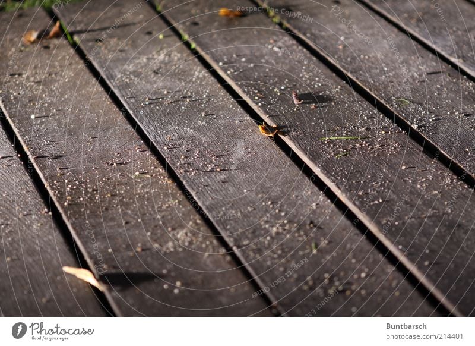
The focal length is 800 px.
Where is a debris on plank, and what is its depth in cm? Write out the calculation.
Pixel: (84, 276)
Endpoints: (63, 266), (103, 286)
Size in the image = √((103 - 63)² + (286 - 266)²) = 45 px
Physical size ≈ 4.5 cm
Depth = focal length · physical size / size in the image = 800 · 4.5 / 45 = 80.0 cm
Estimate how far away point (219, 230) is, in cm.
84.4
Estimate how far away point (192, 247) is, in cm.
83.2
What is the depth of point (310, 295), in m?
0.790
